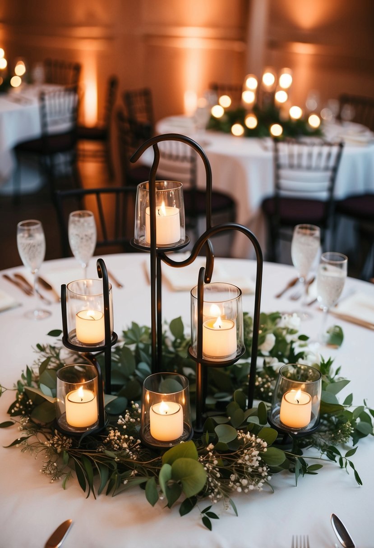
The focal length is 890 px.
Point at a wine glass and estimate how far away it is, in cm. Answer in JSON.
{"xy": [32, 255], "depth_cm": 160.6}
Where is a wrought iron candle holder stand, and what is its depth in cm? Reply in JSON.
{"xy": [203, 278], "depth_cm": 116.7}
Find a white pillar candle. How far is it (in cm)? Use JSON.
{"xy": [219, 339], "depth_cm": 118.1}
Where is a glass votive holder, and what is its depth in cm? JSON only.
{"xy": [218, 322], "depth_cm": 118.6}
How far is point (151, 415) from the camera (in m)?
1.160
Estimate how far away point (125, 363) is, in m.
1.336
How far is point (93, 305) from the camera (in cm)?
123.3
